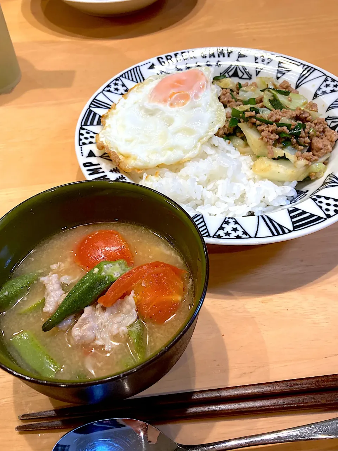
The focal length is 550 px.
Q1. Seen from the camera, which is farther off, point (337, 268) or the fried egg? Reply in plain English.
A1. The fried egg, by depth.

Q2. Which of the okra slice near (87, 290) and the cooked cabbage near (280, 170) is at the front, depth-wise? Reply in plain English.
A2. The okra slice, I think.

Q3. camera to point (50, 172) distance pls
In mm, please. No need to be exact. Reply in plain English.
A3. Close to 474 mm.

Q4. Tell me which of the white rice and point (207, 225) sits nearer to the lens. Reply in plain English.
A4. Point (207, 225) is nearer the lens.

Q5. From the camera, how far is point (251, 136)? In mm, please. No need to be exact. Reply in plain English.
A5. Roughly 477 mm from the viewpoint.

